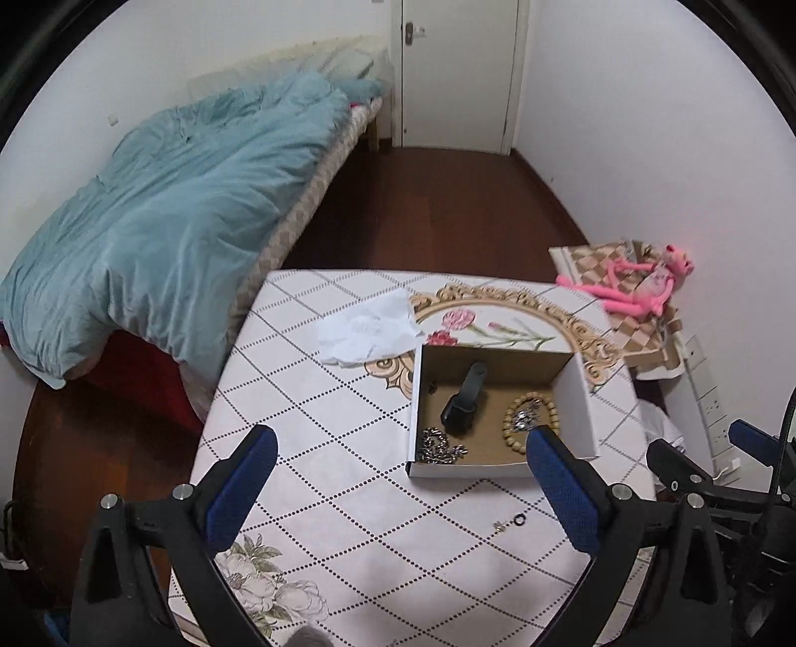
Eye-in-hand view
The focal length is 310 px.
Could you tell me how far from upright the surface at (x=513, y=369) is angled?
4 degrees
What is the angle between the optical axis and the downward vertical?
39 degrees
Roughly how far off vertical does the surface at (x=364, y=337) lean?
87 degrees
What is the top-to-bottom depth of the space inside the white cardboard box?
2.7 inches
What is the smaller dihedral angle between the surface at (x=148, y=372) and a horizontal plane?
77 degrees
